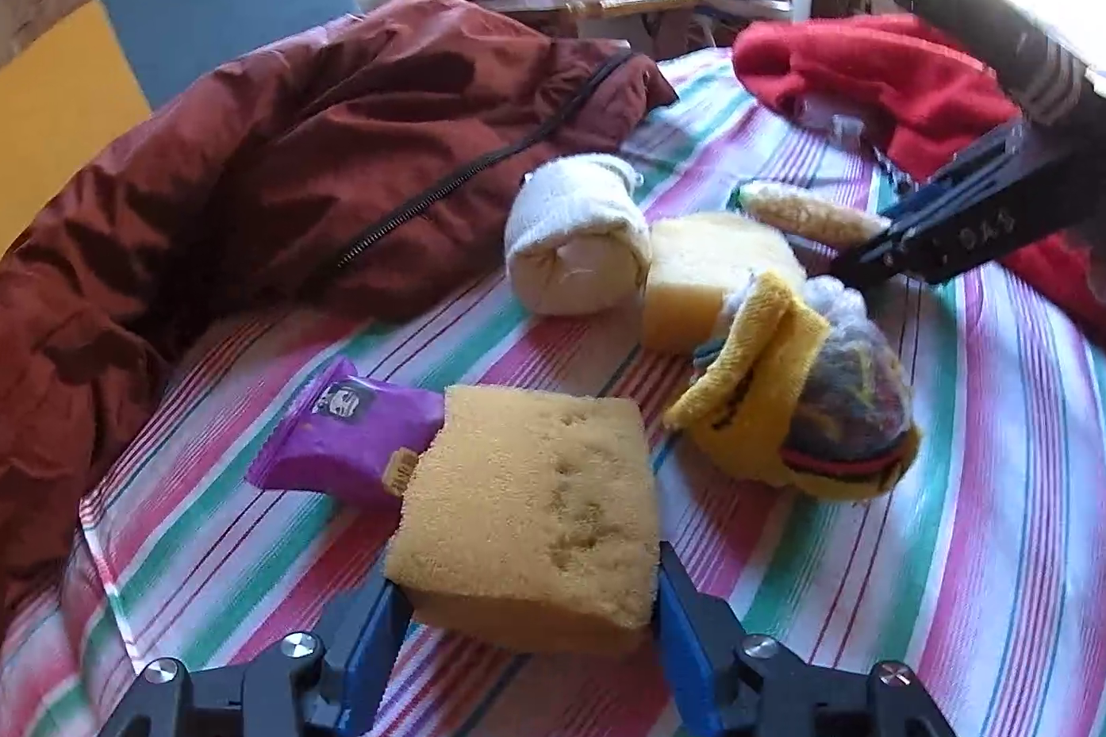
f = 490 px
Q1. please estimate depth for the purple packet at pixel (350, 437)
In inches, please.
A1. 5.4 inches.

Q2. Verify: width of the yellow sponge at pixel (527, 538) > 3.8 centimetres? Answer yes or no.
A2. Yes.

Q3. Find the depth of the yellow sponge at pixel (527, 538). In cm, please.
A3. 10.1 centimetres.

